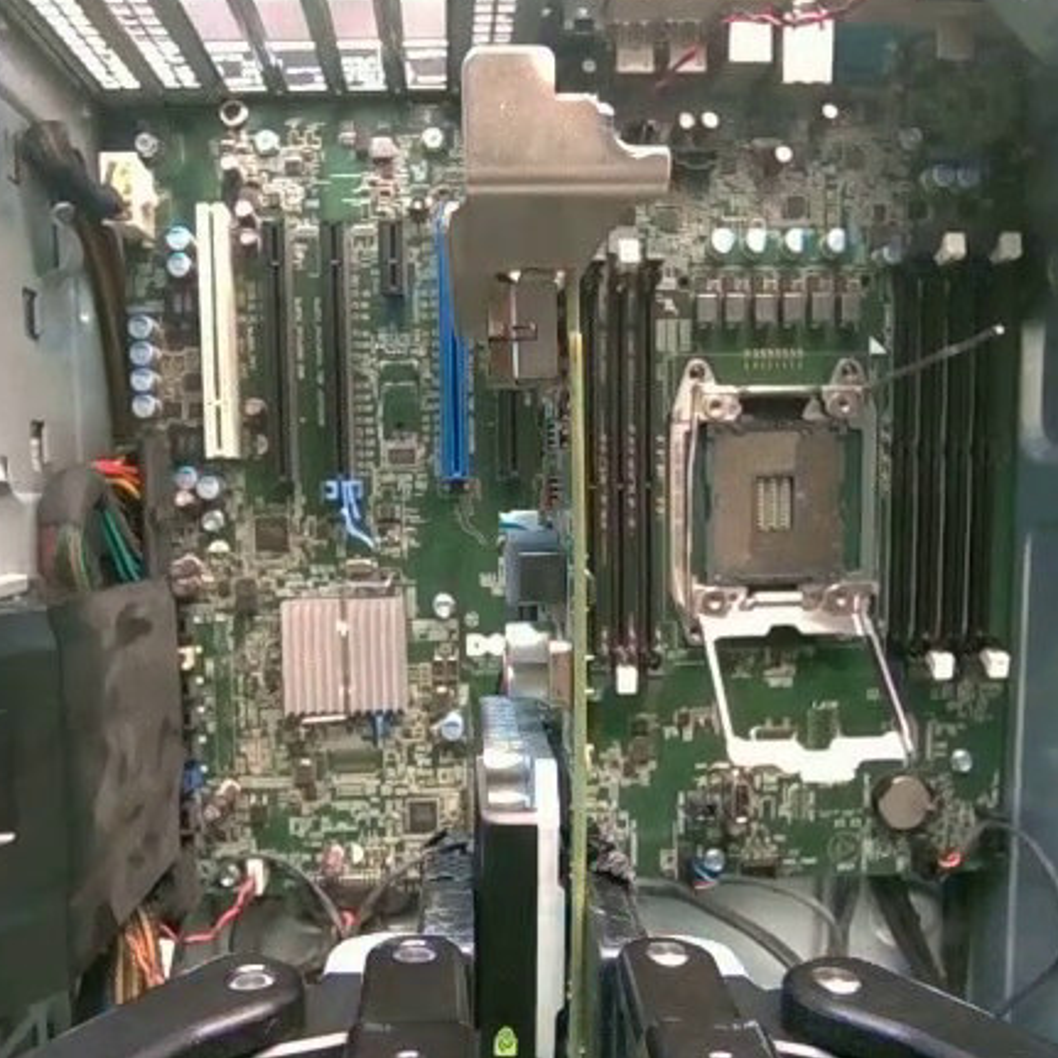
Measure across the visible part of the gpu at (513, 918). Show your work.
Actual size ≈ 1.2 cm
Edges: (474, 918), (565, 918)
Apparent size = 565 − 474 = 91 px
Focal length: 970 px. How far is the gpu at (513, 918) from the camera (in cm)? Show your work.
Distance = focal length × actual size / apparent size = 970 × 1.2 / 91 = 12.8 cm
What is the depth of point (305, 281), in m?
0.342
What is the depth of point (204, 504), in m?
0.347
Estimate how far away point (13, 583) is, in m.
0.260
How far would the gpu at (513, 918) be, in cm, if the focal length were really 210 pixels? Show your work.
Distance = focal length × actual size / apparent size = 210 × 1.2 / 91 = 2.8 cm
